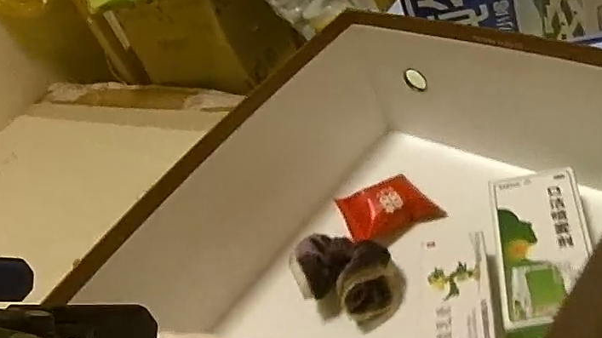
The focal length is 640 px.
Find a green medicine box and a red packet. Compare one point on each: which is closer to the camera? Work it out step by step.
Green medicine box: at (538, 249), depth ≈ 35.3 cm
Red packet: at (389, 206), depth ≈ 41.7 cm
Depths: 35.3 < 41.7
Answer: green medicine box
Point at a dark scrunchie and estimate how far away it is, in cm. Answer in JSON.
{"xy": [346, 276], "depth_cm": 36.9}
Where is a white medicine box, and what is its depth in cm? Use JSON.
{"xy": [457, 325], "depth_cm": 31.1}
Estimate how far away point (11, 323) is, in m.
0.140
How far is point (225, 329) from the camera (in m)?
0.415
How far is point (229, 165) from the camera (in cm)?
39.1
